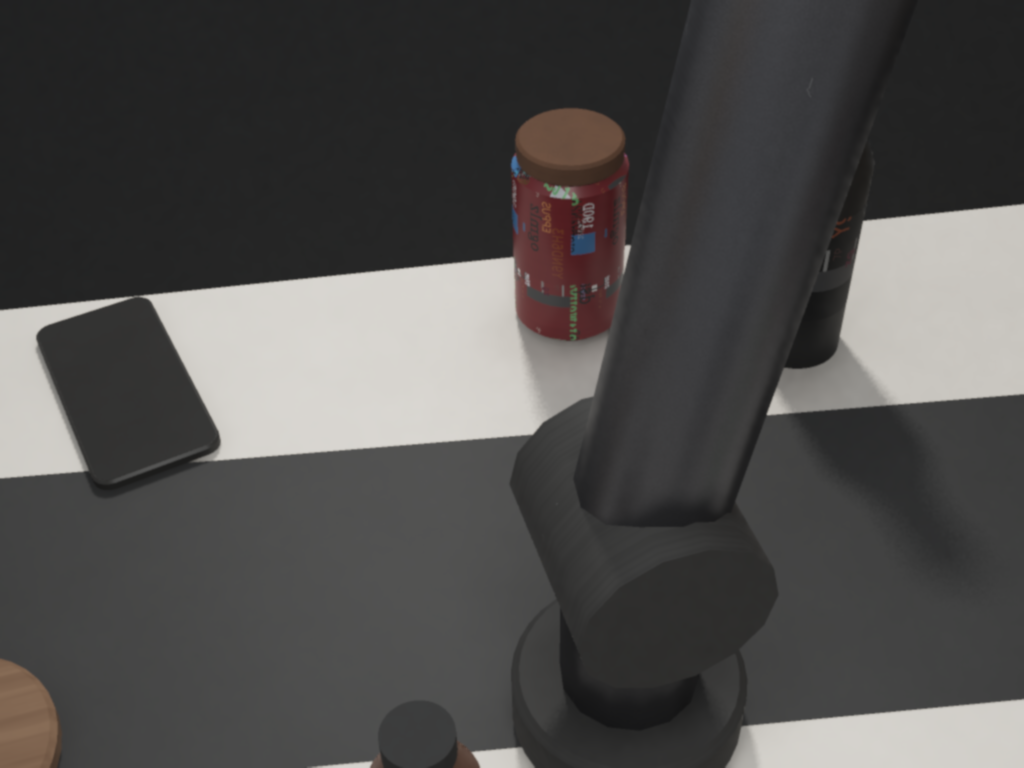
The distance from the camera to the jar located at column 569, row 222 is 783 mm.
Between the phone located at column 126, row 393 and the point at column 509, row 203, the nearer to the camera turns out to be the phone located at column 126, row 393.
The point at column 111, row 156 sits 2529 mm from the camera.
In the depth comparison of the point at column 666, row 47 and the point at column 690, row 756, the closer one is the point at column 690, row 756.
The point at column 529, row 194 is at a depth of 781 mm.
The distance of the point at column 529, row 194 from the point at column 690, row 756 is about 344 mm.
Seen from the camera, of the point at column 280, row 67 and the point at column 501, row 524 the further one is the point at column 280, row 67.
